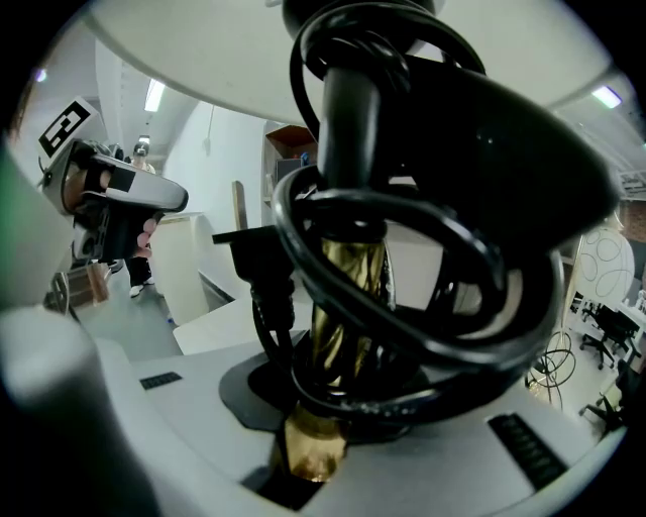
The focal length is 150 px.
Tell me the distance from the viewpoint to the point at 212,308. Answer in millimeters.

1059 mm, roughly.

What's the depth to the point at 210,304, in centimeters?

Somewhere near 110.9 cm.

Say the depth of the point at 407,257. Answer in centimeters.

40.6 cm or so.

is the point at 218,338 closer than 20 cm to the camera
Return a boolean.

false

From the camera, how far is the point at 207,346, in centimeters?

It's roughly 27.9 cm from the lens.

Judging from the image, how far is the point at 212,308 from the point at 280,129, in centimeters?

Best guess: 133.2 cm.

